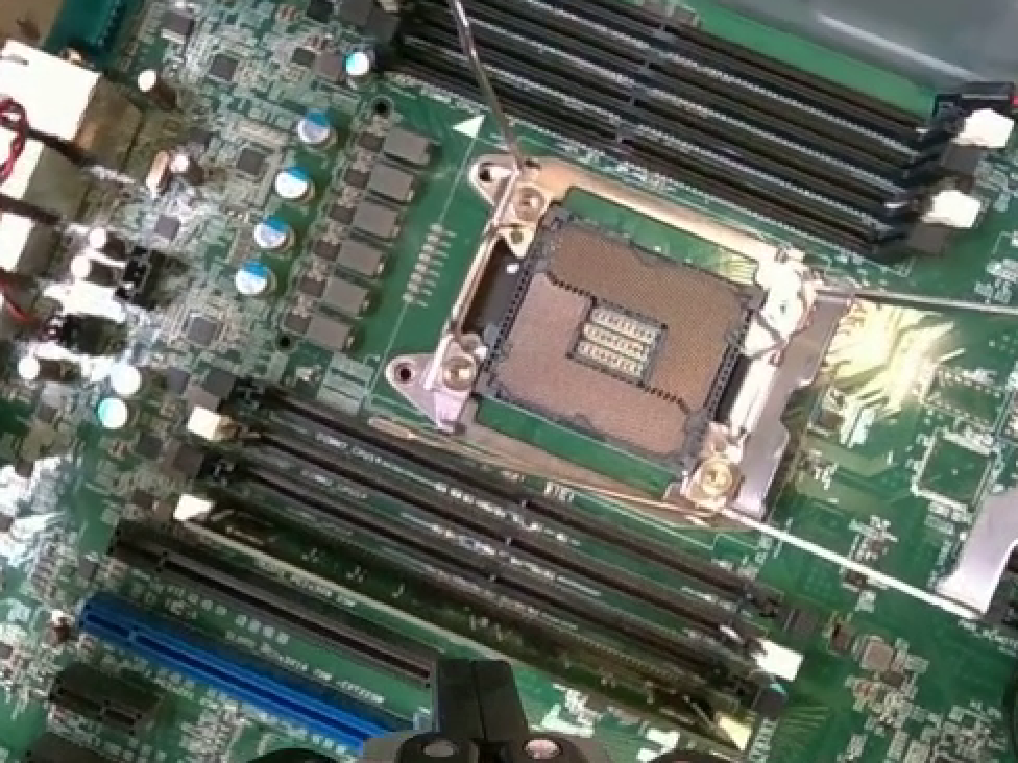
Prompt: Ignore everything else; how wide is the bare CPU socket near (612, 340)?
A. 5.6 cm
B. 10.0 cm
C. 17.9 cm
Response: A

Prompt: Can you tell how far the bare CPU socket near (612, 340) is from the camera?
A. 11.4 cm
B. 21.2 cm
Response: B

